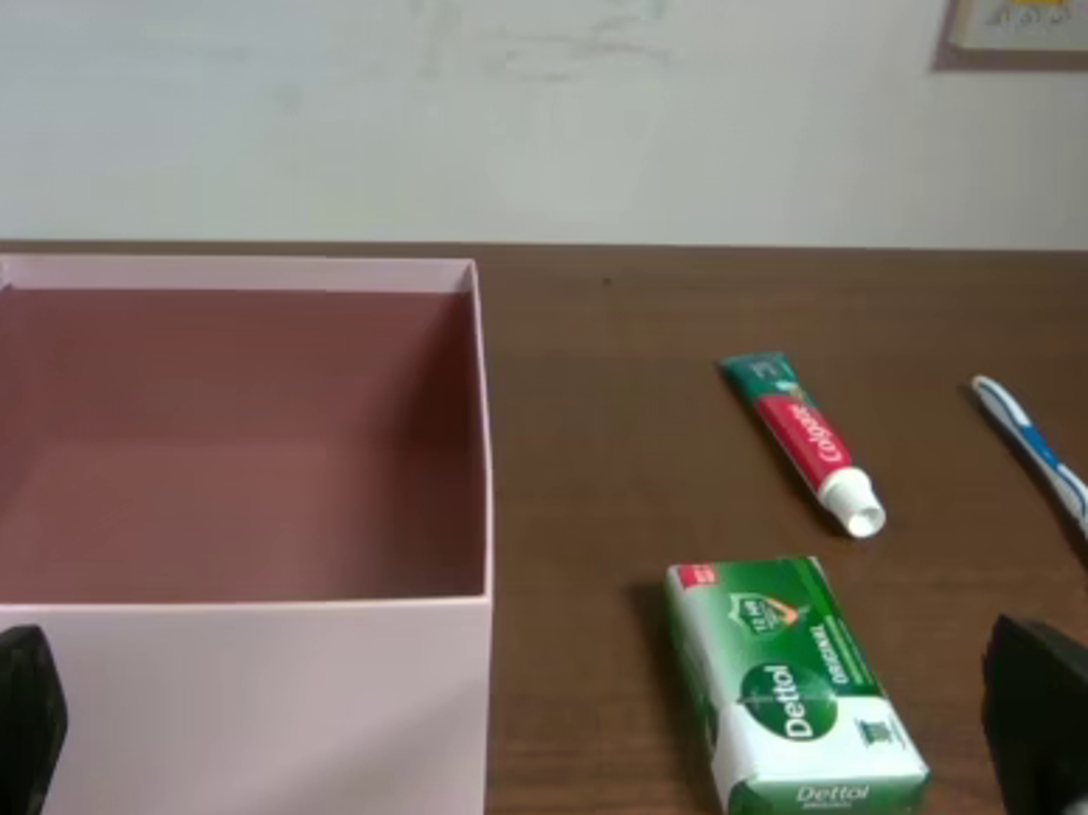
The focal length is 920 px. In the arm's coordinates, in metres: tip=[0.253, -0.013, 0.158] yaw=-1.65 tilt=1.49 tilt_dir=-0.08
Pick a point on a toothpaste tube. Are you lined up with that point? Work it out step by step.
Toothpaste tube: pixel (760, 372)
Going straight down, the gripper lands: below the picture
Gap right in the picture ≈ 0.138 m
Gap up in the picture ≈ 0.333 m
Picture right, in the arm's axes = (cos(yaw), sin(yaw)) = (cos(-1.65), sin(-1.65)) = (-0.079, -0.997)
Picture up, in the arm's axes = (-sin(yaw), cos(yaw)) = (0.997, -0.079)
Move = gap right * picture right + gap up * picture up = 0.138 * (-0.079, -0.997) + 0.333 * (0.997, -0.079) = (0.321, -0.164) m
Goal = tip + move = (0.253, -0.013) + (0.321, -0.164) = (0.574, -0.177) m
Distance to move = sqrt(0.321^2 + (-0.164)^2) = 0.360 m
Lined up (within 0.02 m)? 0.360 >= 0.02, so no
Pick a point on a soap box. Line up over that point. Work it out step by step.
Soap box: pixel (816, 754)
Going straight down, the gripper lands: below the picture
Gap right in the picture ≈ 0.093 m
Gap up in the picture ≈ 0.099 m
Picture right, in the arm's axes = (cos(yaw), sin(yaw)) = (cos(-1.65), sin(-1.65)) = (-0.079, -0.997)
Picture up, in the arm's axes = (-sin(yaw), cos(yaw)) = (0.997, -0.079)
Move = gap right * picture right + gap up * picture up = 0.093 * (-0.079, -0.997) + 0.099 * (0.997, -0.079) = (0.091, -0.101) m
Goal = tip + move = (0.253, -0.013) + (0.091, -0.101) = (0.344, -0.114) m
Distance to move = sqrt(0.091^2 + (-0.101)^2) = 0.136 m
Lined up before the move (within 0.02 m)? 0.136 >= 0.02, so no
